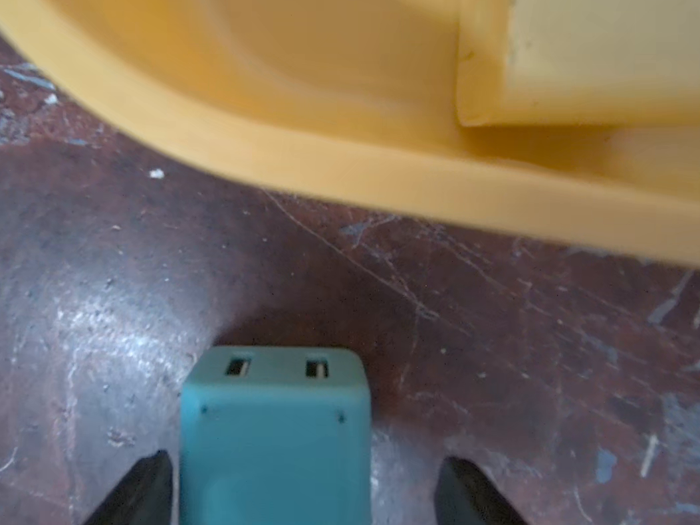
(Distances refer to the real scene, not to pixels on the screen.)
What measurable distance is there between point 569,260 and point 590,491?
2.29 inches

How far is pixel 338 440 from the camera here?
9.4 centimetres

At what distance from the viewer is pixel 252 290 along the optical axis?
113 millimetres

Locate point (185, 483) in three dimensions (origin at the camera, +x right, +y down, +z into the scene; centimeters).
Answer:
(-3.4, 4.2, 9.3)

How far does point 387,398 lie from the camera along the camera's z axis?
121mm

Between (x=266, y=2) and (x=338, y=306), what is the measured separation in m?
0.069

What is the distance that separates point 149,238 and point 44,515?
78mm

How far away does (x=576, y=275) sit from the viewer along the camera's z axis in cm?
11.9

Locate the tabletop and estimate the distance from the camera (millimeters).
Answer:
(22,337), 110 millimeters

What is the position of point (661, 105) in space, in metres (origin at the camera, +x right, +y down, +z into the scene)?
(0.055, -0.027, 0.085)

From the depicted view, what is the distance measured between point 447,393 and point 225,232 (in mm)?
69

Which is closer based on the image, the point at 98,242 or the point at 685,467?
the point at 98,242

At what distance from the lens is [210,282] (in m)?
0.111

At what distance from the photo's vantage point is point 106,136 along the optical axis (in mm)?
102

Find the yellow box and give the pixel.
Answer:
(300,165)

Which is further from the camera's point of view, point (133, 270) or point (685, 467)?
point (685, 467)

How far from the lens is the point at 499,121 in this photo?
0.086 metres

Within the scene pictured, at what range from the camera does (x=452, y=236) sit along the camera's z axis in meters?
0.114

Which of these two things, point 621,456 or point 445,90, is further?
point 621,456
